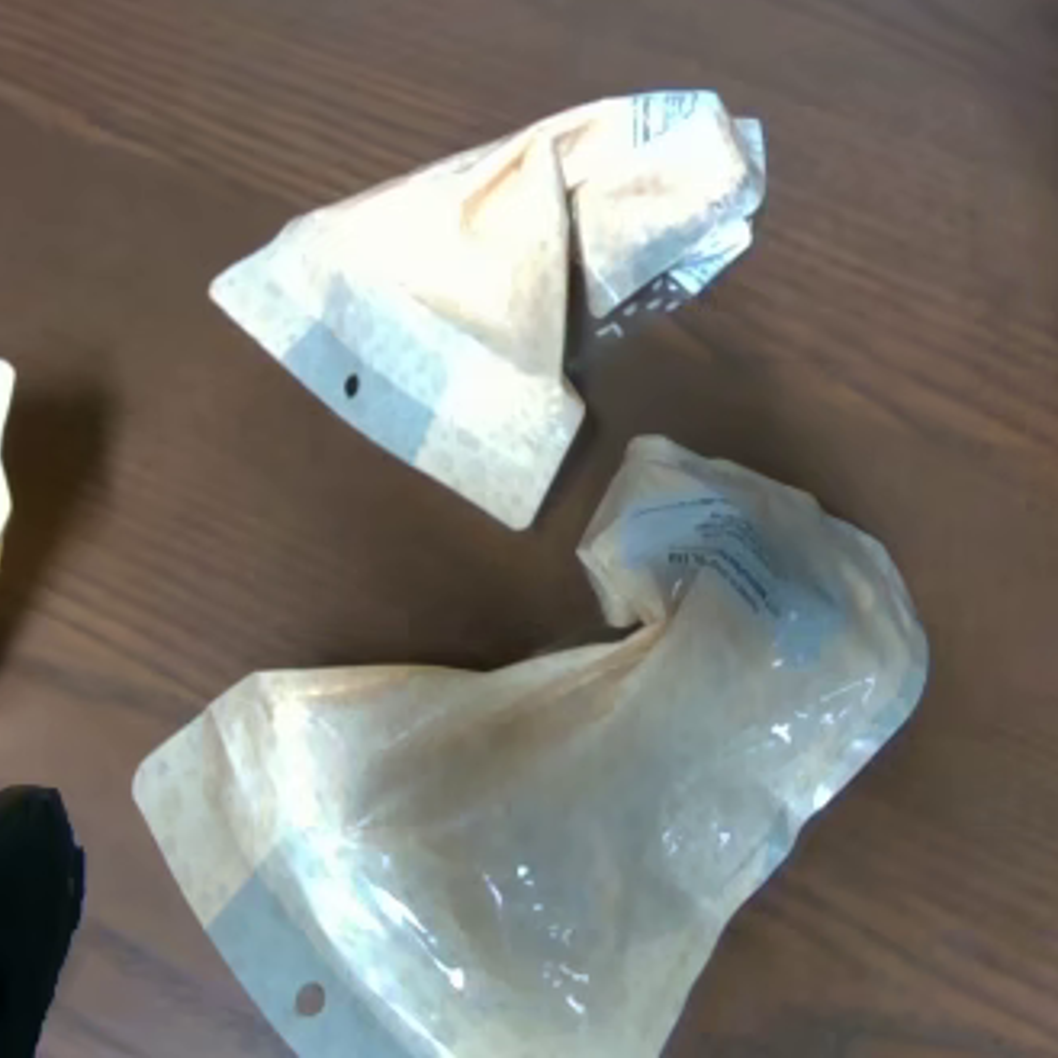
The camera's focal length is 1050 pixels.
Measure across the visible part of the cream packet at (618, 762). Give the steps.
True size ≈ 21.2 cm
Edge pixels: (249, 988), (905, 588)
Size in pixels = sqrt((905 - 249)^2 + (988 - 588)^2) = 768 px
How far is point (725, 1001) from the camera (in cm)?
28.5
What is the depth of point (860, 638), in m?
0.296
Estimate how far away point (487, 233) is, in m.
0.344
